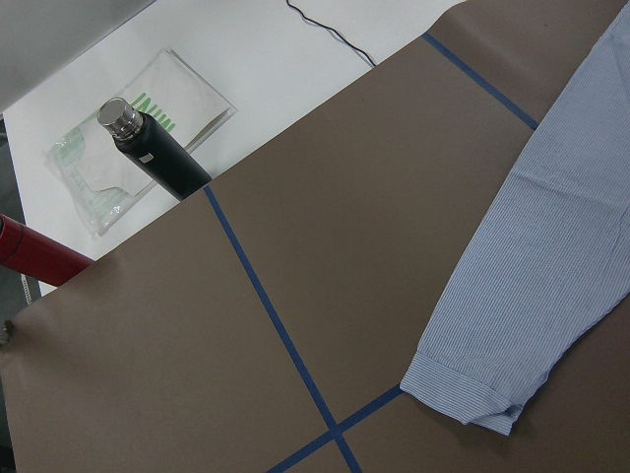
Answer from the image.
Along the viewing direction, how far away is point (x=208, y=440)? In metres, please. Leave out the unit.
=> 0.535
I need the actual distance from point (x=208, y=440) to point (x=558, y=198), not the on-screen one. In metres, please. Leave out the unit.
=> 0.492
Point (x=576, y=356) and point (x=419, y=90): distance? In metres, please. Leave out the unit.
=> 0.393
